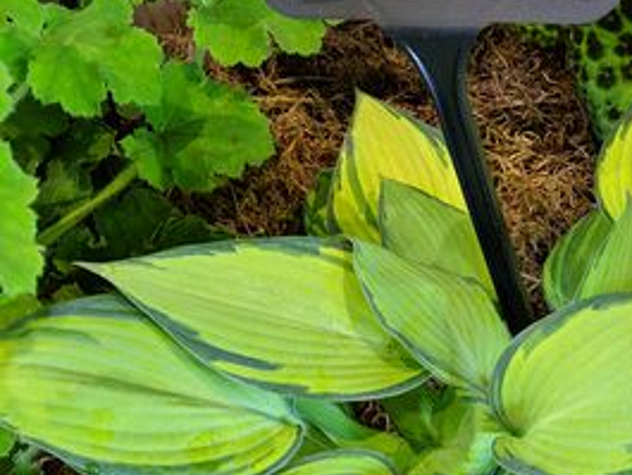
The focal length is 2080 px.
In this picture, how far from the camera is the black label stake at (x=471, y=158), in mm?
671 mm, roughly.
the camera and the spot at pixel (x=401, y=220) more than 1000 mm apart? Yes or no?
No.
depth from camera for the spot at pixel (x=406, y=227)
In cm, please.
Somewhere near 72.7 cm.
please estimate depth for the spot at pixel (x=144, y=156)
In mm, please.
Depth: 796 mm.
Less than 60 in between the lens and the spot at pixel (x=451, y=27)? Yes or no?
Yes.
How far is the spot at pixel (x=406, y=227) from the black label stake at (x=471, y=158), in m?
They're about 0.064 m apart.
